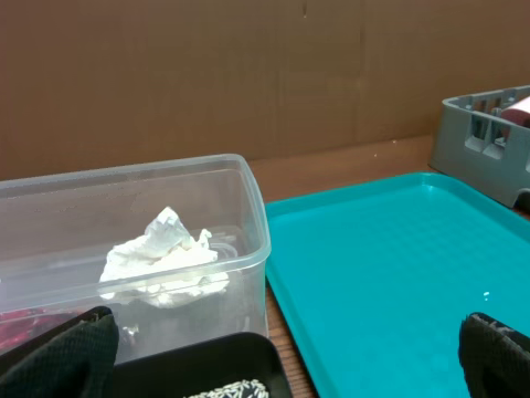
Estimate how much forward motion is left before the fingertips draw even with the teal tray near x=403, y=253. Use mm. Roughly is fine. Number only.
248
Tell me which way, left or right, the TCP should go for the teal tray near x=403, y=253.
right
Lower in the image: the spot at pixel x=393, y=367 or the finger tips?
the spot at pixel x=393, y=367
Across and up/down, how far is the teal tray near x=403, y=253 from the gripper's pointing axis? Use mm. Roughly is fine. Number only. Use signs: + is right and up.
[120, -147]
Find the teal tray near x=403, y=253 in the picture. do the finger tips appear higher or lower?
lower
